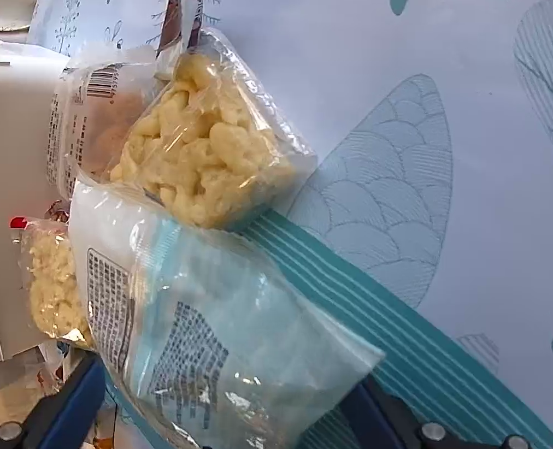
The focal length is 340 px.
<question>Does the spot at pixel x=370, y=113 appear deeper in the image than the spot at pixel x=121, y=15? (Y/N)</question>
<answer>N</answer>
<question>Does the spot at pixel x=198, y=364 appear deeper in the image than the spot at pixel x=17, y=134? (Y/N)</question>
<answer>N</answer>
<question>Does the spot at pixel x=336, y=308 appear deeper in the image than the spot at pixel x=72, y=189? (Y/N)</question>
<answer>N</answer>
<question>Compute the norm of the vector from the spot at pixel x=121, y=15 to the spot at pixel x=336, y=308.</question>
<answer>Roughly 23.5 cm.</answer>
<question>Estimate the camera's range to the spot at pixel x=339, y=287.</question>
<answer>I'd say 11.8 cm.</answer>
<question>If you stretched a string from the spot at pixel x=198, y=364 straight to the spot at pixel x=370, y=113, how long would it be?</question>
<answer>approx 10.1 cm</answer>
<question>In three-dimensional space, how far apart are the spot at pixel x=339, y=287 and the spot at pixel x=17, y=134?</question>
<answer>About 21.9 cm, straight-line.</answer>
